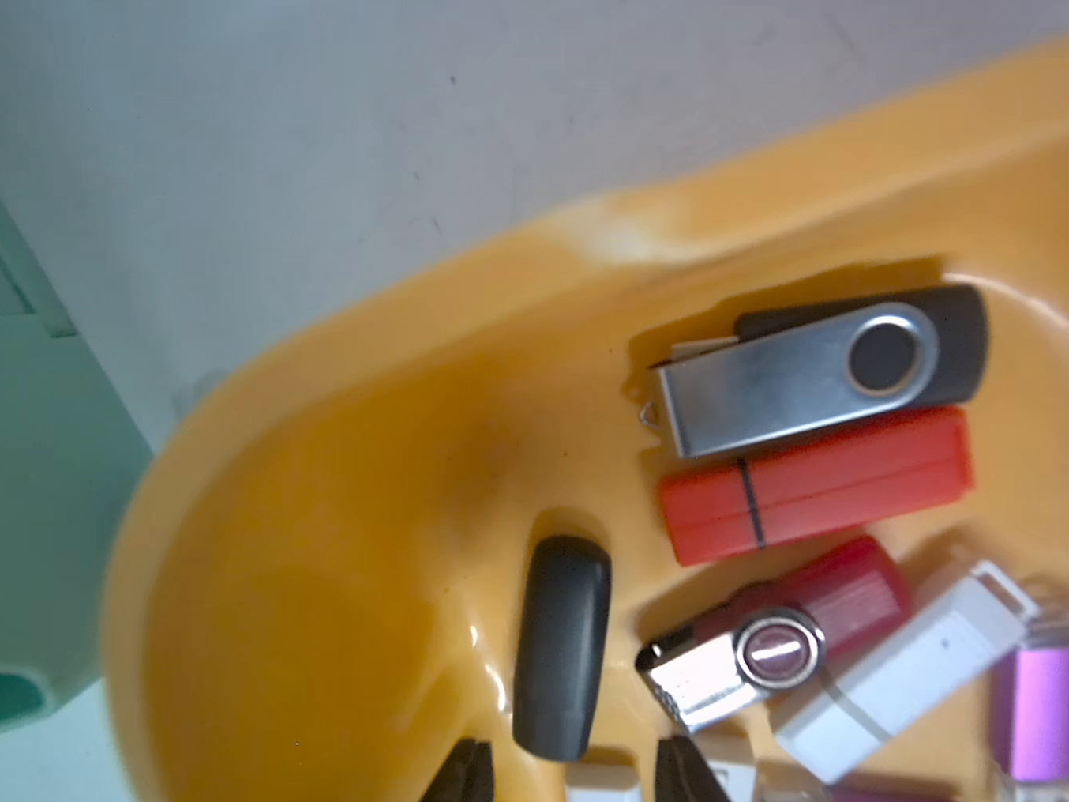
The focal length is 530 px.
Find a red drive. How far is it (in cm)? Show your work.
Location: (887, 469)
Edge pixels: (808, 442), (831, 531)
Apparent span = sqrt((831 - 808)**2 + (531 - 442)**2) = 92 px
True span ~ 1.7 cm
Depth = focal length * true span / apparent span = 530 * 1.7 / 92 = 9.8 cm
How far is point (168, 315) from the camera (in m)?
0.12
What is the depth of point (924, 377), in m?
0.09
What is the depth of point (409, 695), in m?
0.11
